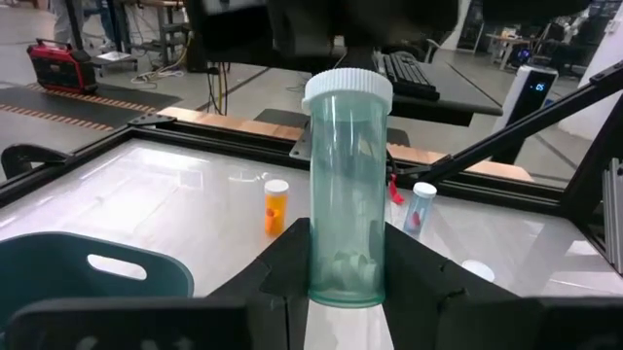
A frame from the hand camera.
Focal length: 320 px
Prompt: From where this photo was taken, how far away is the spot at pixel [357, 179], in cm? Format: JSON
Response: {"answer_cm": 8.8}

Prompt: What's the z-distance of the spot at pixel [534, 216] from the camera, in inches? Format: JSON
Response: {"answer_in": 18.3}

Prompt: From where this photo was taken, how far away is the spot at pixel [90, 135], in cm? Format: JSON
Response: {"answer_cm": 228.2}

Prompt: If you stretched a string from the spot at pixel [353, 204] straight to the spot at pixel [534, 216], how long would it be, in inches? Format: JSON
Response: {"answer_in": 19.5}

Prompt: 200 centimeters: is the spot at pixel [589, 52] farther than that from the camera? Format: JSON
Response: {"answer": true}

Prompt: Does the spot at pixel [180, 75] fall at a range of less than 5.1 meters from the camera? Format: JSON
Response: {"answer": true}

